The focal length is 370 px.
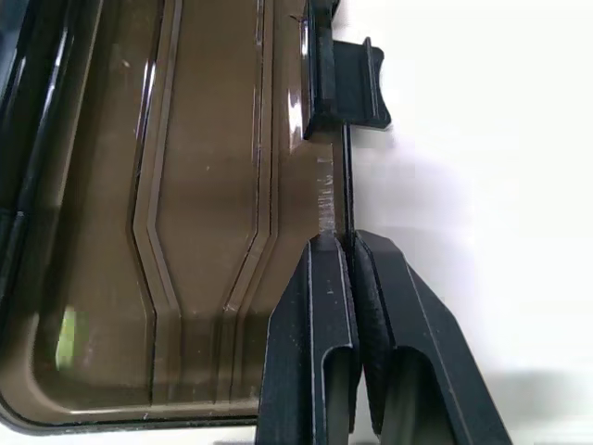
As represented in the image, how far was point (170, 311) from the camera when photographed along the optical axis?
0.314 feet

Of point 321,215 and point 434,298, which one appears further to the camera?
point 321,215

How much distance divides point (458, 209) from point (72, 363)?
0.127 m

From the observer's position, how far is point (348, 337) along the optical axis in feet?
0.202

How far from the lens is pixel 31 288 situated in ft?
0.304

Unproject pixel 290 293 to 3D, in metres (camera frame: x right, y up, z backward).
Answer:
(0.000, -0.014, -0.071)

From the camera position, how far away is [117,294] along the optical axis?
96 mm

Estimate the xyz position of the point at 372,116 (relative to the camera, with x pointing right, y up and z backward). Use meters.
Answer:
(0.025, 0.033, -0.114)

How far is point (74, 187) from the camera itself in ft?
0.339

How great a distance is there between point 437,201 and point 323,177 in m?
0.044

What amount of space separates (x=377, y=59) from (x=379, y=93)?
0.91 inches

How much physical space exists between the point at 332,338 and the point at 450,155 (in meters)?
0.103

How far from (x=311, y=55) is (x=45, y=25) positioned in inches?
3.30

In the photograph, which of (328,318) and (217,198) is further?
(217,198)

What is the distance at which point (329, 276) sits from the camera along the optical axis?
73mm

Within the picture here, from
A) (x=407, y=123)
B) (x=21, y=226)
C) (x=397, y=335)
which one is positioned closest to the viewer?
(x=397, y=335)

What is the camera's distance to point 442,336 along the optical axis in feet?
0.201

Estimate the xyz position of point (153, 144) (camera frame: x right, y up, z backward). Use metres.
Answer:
(-0.042, 0.024, -0.111)

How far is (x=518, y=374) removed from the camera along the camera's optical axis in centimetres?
11.3

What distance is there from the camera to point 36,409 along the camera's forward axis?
0.085m

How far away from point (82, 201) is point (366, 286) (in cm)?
8.2

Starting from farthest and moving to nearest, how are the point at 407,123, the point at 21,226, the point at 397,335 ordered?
the point at 407,123, the point at 21,226, the point at 397,335
